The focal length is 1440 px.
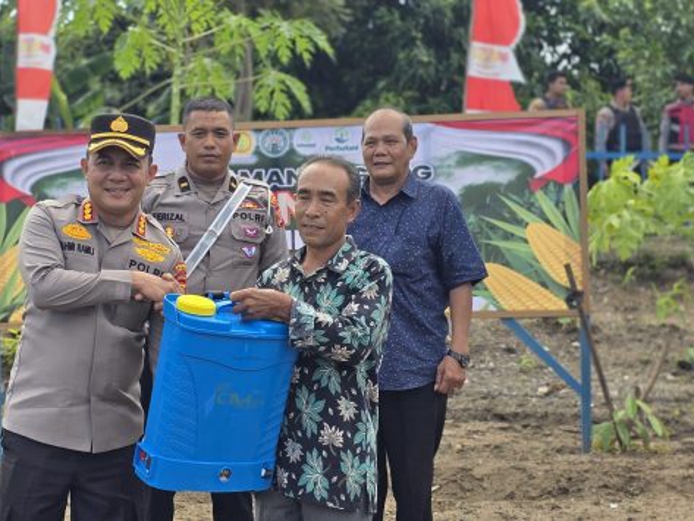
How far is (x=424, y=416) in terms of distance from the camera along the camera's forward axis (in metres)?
4.78

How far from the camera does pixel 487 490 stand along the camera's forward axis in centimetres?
681

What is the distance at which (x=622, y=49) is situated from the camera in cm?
1786

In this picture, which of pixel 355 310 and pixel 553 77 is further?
pixel 553 77

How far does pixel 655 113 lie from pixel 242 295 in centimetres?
1388

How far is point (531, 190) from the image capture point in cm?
736

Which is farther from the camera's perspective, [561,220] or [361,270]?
[561,220]

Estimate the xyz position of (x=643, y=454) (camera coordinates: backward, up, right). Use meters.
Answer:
(-7.67, -1.02, 1.56)

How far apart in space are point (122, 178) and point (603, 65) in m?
15.4

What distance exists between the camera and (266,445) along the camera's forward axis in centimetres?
386

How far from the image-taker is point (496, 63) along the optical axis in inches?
465

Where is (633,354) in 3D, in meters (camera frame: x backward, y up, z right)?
(-11.05, -0.71, 2.17)

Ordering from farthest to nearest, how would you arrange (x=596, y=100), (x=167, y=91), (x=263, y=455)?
(x=596, y=100) → (x=167, y=91) → (x=263, y=455)

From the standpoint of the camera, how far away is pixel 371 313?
12.8 ft

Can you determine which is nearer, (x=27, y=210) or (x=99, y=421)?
(x=99, y=421)

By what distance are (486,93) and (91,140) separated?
25.9 feet

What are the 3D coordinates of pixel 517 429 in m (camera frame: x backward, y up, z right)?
(-8.51, -0.99, 1.00)

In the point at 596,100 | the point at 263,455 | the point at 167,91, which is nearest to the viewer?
the point at 263,455

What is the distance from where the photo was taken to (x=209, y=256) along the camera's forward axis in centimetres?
479

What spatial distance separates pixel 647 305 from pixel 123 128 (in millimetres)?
9016

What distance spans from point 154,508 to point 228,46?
589cm

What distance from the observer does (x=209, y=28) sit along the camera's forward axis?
11407 mm

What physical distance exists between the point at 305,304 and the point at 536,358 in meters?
6.83
